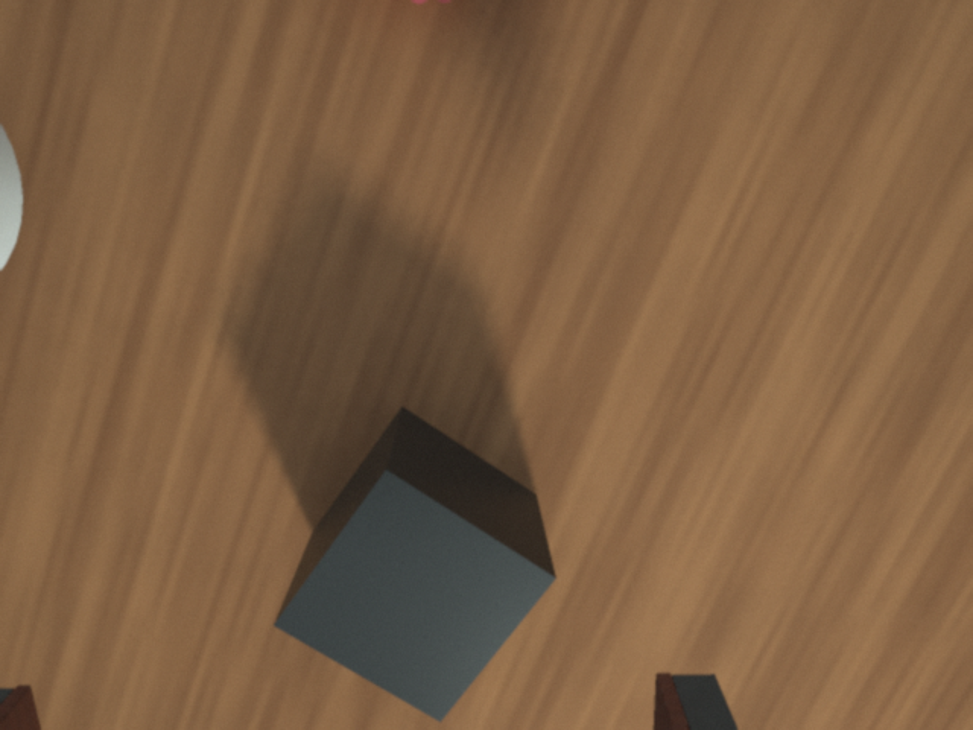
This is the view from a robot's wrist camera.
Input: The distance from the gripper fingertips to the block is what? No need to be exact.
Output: 1 inch
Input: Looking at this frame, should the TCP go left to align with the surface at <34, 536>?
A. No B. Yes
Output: B.
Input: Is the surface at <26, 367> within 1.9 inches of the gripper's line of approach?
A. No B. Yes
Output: A.
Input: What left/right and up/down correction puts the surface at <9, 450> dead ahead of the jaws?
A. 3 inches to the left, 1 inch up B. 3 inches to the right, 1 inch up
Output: A.
